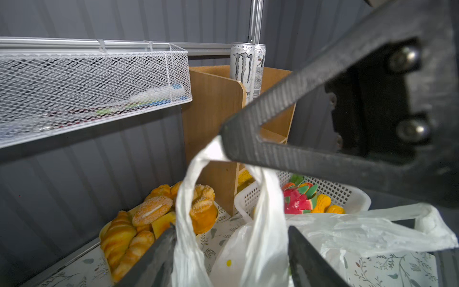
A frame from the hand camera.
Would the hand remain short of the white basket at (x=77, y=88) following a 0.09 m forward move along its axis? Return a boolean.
True
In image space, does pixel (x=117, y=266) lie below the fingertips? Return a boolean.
True.
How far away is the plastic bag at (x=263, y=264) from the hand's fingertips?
roughly 2.3 cm
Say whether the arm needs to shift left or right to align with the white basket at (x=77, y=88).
I'd say left.
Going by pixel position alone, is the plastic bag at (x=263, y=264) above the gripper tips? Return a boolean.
False.
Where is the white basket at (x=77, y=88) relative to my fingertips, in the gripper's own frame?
Shift 24.3 cm to the left, 4.7 cm up and 21.2 cm forward.
